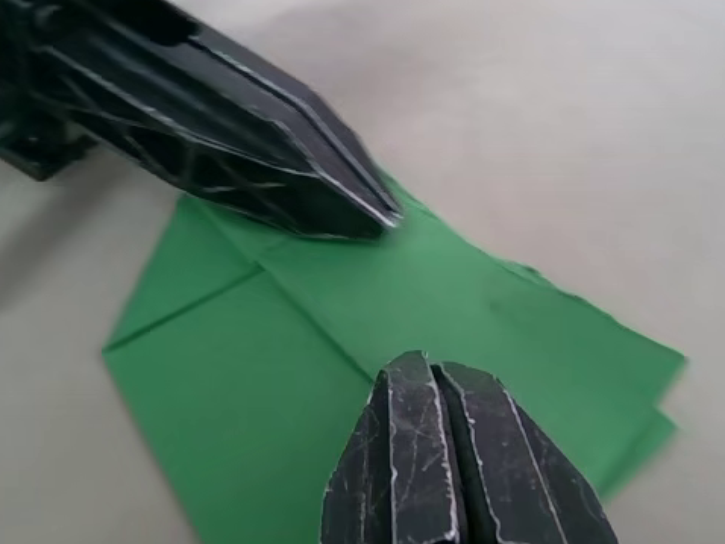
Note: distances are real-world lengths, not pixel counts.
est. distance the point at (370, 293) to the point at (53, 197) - 8.9 centimeters
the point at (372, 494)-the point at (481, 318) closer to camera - the point at (372, 494)
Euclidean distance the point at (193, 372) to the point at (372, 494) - 6.5 centimeters
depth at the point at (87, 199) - 15.2 centimeters
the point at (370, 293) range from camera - 12.2 centimeters
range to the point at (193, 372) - 11.7 centimeters
